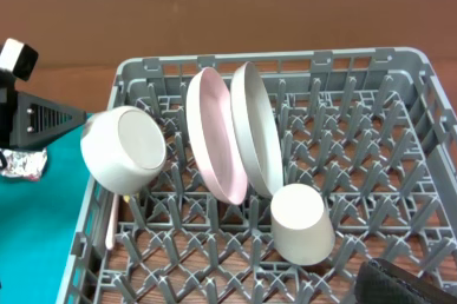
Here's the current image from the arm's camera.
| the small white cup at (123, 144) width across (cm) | 9.8 |
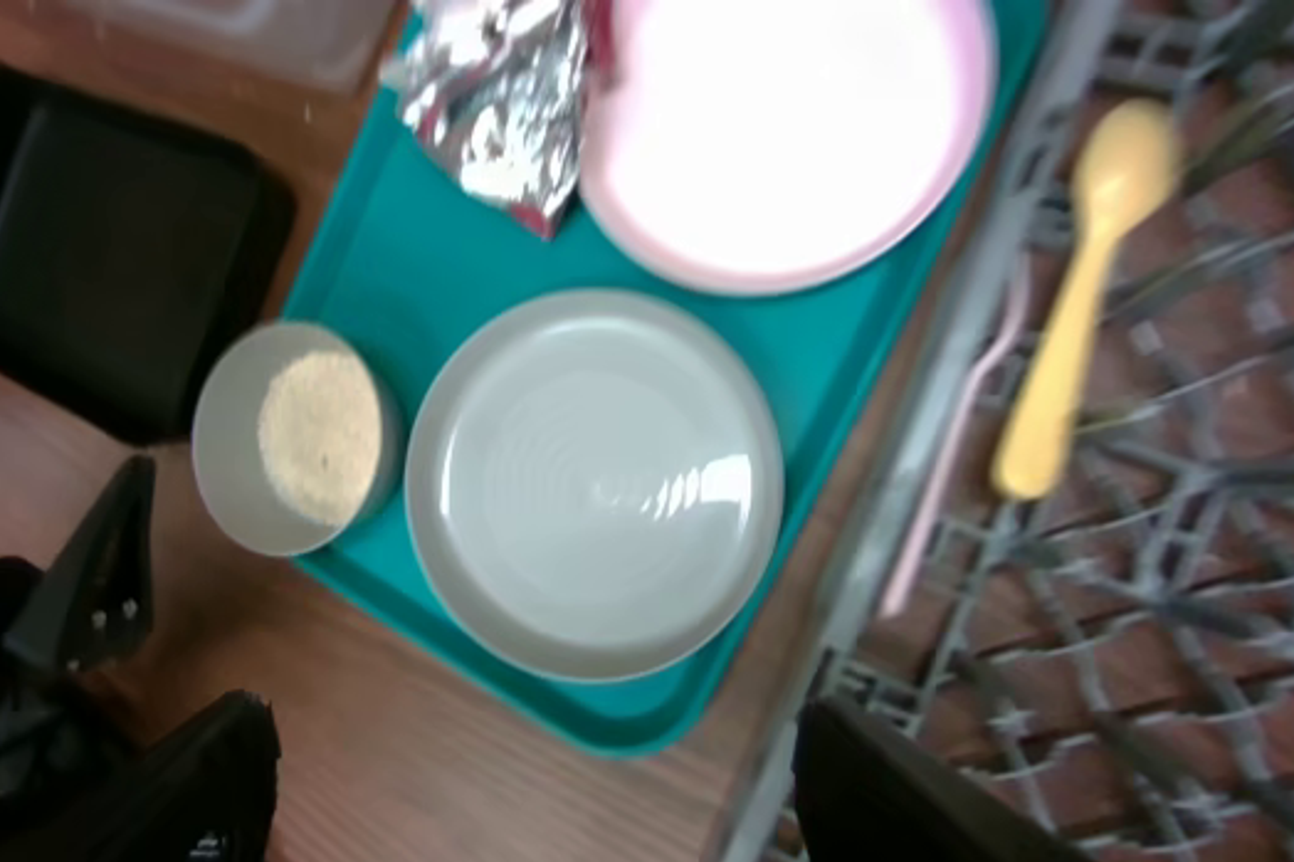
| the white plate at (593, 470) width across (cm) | 18.9 |
